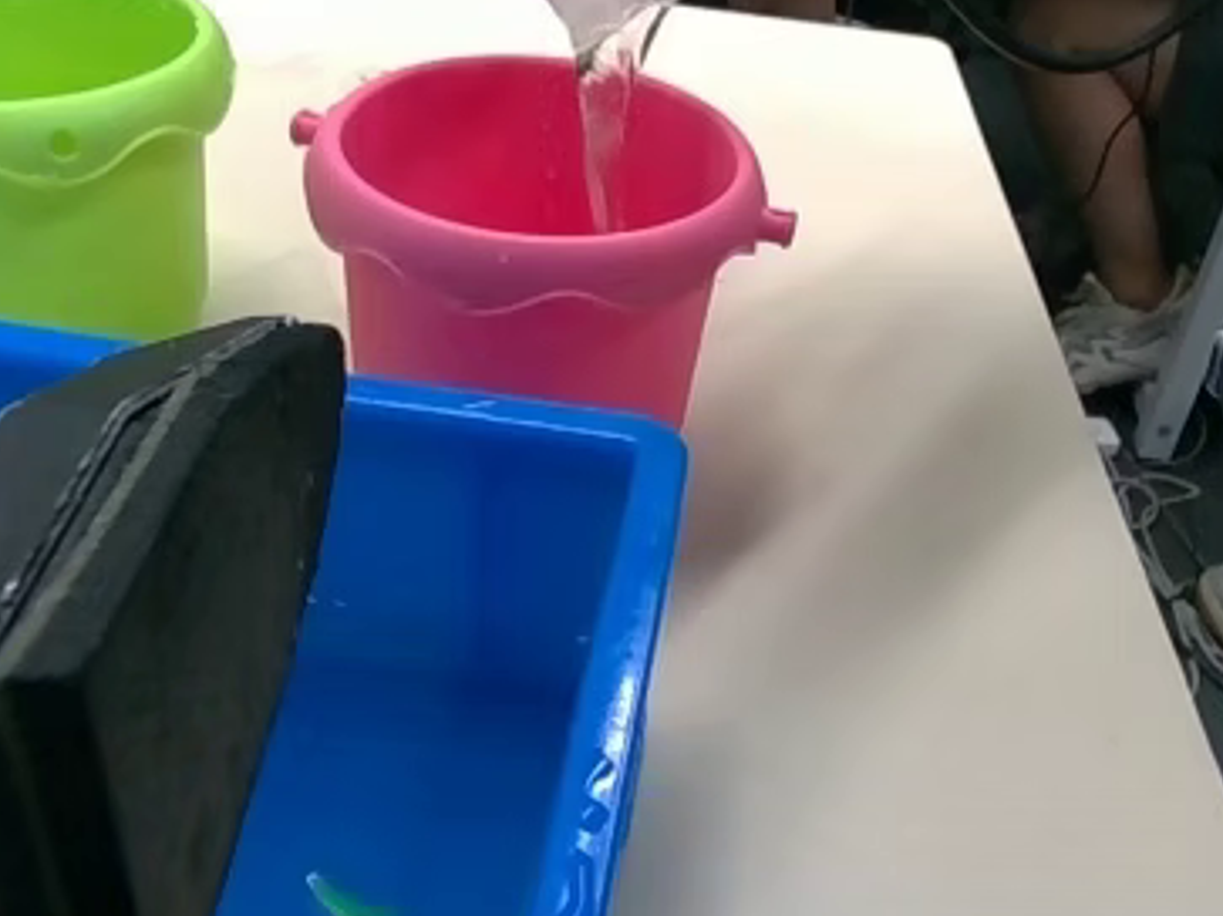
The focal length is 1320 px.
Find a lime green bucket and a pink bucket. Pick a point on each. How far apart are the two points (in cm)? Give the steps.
Lime green bucket: pixel (1, 119), depth ≈ 32.6 cm
Pink bucket: pixel (443, 170), depth ≈ 37.8 cm
Difference across the image ≈ 9.8 cm
Depth difference = 37.8 − 32.6 = 5.2 cm
Distance = √(difference across the image² + depth difference²) = √(9.8² + 5.2²) = 11.1 cm
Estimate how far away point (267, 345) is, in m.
0.08
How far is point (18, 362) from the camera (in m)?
0.28
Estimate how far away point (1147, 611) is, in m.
0.37
